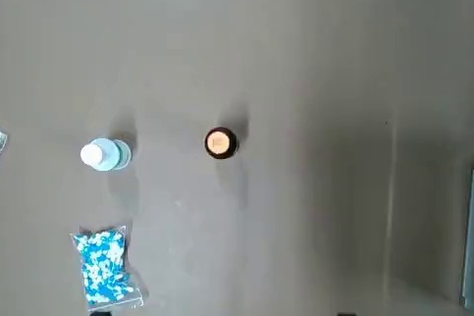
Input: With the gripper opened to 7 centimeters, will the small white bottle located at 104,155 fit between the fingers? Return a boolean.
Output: True
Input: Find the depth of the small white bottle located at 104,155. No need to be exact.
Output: Around 20 inches.
